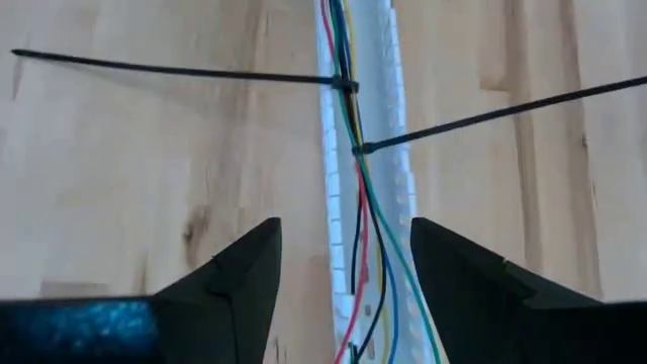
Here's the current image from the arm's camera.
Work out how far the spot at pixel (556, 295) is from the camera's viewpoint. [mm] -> 61 millimeters
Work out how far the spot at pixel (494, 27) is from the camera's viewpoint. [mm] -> 257 millimeters
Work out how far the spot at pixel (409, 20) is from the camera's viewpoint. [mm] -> 255 millimeters
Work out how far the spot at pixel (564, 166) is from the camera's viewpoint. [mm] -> 236 millimeters
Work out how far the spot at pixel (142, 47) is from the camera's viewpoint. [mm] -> 240 millimeters
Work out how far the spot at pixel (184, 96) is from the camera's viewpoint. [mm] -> 234 millimeters
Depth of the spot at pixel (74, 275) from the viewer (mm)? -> 206 millimeters
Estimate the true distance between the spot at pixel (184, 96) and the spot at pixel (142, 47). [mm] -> 51 millimeters
